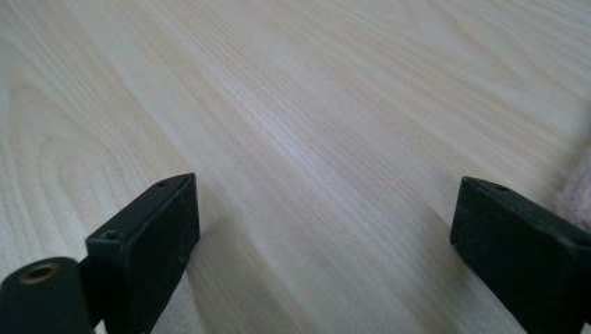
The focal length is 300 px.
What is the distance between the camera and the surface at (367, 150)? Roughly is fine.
5in.

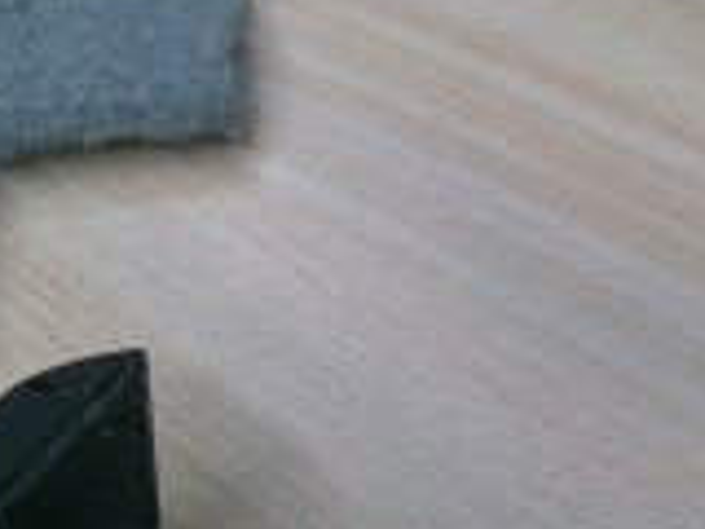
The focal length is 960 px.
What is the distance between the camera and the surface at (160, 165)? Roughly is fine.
5in.

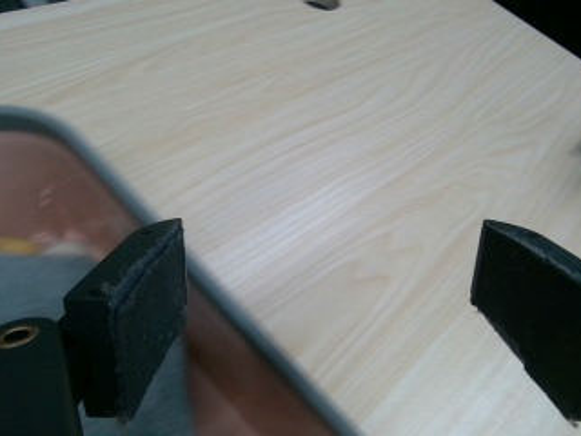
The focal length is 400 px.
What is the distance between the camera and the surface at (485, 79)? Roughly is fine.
17in.

